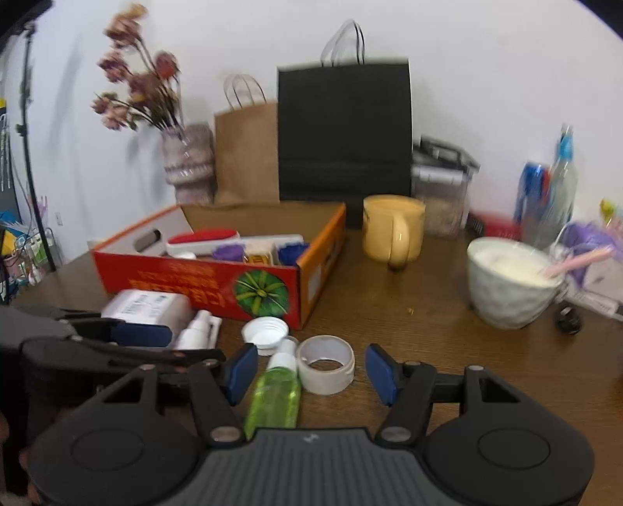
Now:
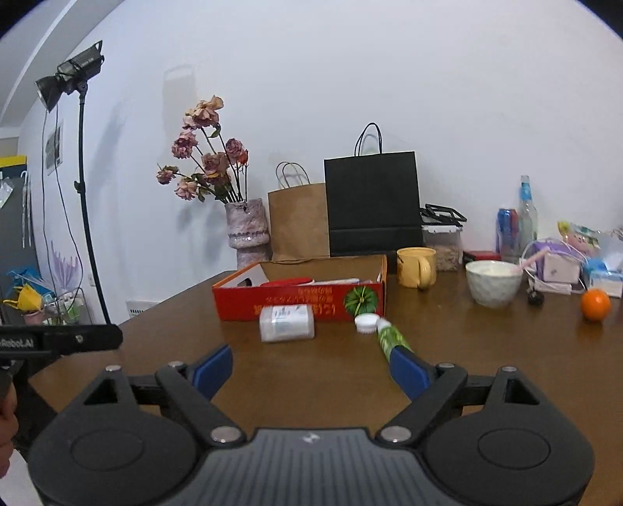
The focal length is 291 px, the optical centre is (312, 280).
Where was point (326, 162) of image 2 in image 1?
[281, 74]
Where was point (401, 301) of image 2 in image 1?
[351, 287]
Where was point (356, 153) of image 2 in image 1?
[325, 63]
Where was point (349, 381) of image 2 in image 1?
hidden
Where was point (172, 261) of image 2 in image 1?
[123, 198]
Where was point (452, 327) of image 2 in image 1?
hidden
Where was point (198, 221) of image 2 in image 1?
[146, 151]
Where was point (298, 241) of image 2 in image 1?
[244, 176]
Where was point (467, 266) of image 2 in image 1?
[472, 245]
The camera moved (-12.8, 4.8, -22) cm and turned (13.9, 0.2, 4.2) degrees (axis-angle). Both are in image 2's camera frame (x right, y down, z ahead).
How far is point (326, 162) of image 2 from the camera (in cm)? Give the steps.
Match in image 1: (281, 74)
Lens distortion: too large to triangulate
Depth by eye ≈ 75.5 cm
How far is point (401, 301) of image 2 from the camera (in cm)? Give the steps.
Match in image 1: (351, 287)
Lens distortion: small
Corrected for the turn = (351, 287) rotated by (-13.9, -0.2, -4.2) degrees = (354, 356)
Disparity in y = 356 − 301 = 55 px
Pixels from centre = 356 − 280 = 76 px
Depth = (focal length × move down − pixels from centre × move ahead) / disparity = (291 × 4.8 − 76 × (-22)) / 55 = (1396.8 − (-1672)) / 55 = 3068.8 / 55 = 55.8 cm
